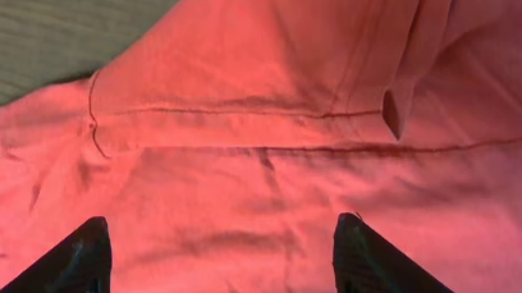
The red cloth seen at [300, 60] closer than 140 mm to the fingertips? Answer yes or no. Yes.
